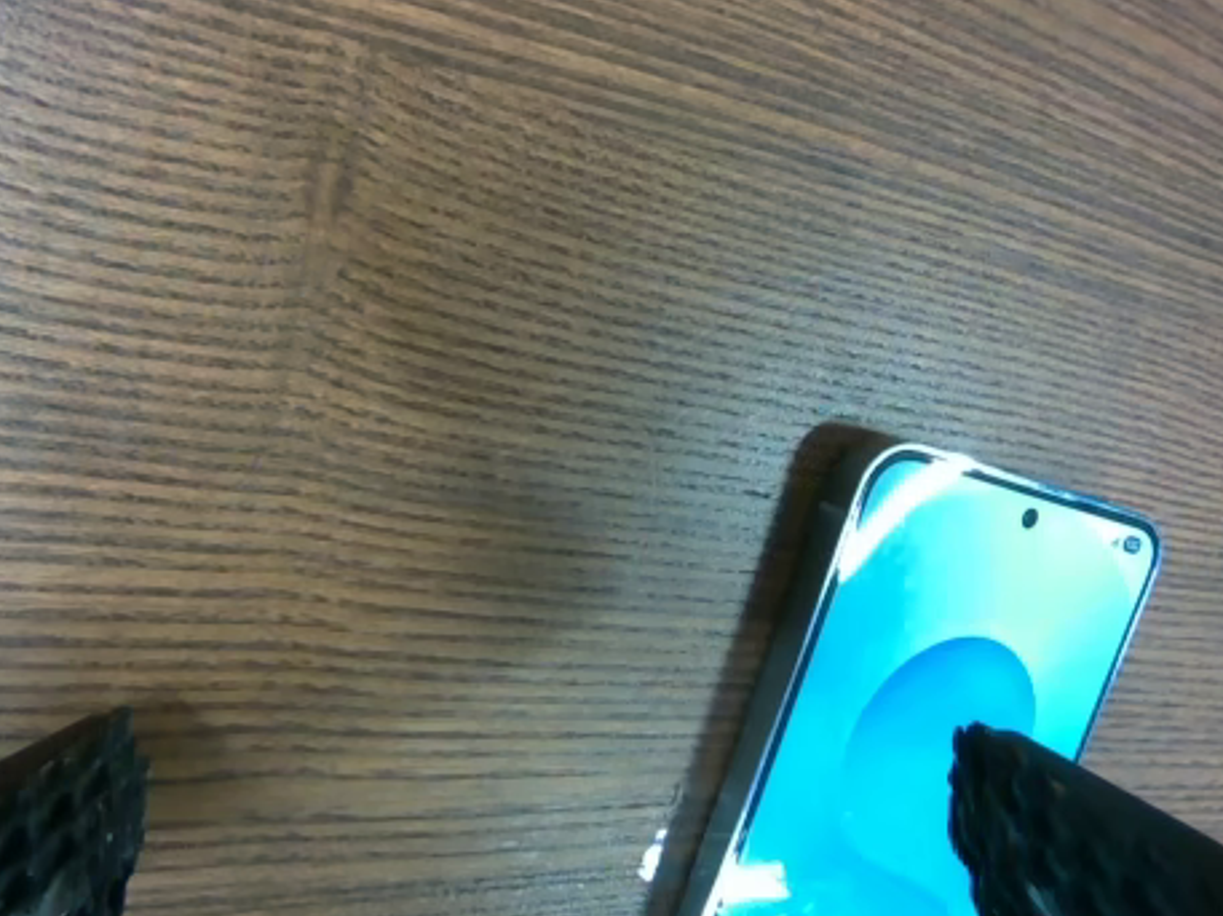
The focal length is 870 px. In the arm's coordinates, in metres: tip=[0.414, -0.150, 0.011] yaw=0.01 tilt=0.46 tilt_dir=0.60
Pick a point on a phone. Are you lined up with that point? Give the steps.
Phone: pixel (970, 590)
Where the gripper would land: (492, 682)
Gap right in the image ≈ 0.076 m
Gap up in the image ≈ 0.005 m
Image right, in the arm's axes = (cos(yaw), sin(yaw)) = (cos(0.01), sin(0.01)) = (1.000, 0.010)
Image up, in the arm's axes = (-sin(yaw), cos(yaw)) = (-0.010, 1.000)
Move = gap right · image right + gap up · image up = 0.076 · (1.000, 0.010) + 0.005 · (-0.010, 1.000) = (0.076, 0.006) m
Goal = tip + move = (0.414, -0.150) + (0.076, 0.006) = (0.490, -0.144) m
Distance to move = √(0.076² + 0.006²) = 0.076 m
Lined up (within 0.02 m)? 0.076 ≥ 0.02, so no
